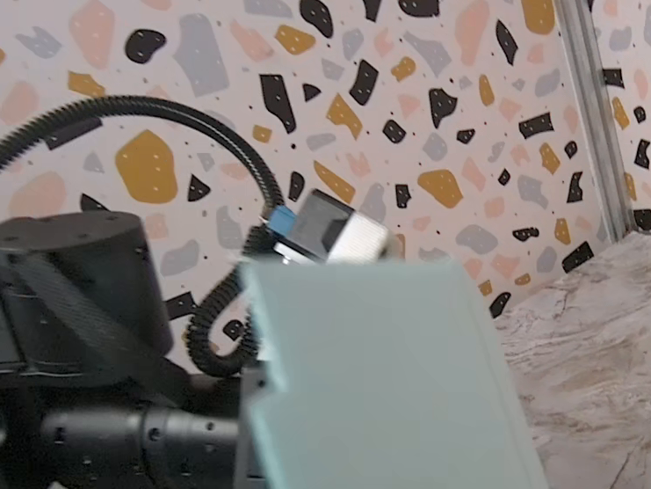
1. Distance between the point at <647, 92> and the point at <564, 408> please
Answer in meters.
about 0.427m
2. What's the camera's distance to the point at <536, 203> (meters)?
about 0.810m
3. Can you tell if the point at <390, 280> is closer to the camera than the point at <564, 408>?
yes
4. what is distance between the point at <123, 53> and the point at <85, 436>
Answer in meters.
about 0.468m
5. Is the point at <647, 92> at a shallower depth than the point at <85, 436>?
no
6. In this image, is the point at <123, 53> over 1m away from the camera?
no
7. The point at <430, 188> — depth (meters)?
about 0.777m
